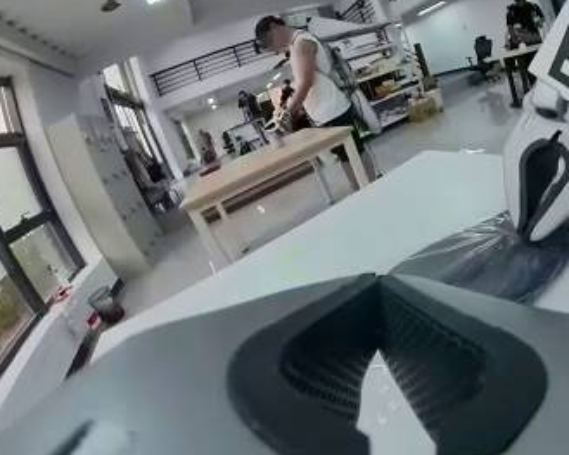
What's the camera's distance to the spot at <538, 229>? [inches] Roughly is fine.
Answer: Maybe 6 inches.
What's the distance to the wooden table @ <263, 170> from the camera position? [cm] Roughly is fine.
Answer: Looks like 136 centimeters.
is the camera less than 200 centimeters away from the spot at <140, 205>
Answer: No
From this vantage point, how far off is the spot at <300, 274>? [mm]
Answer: Its depth is about 394 millimeters.
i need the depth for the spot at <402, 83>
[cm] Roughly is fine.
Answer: About 362 centimeters.
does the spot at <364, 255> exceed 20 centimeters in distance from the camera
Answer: Yes
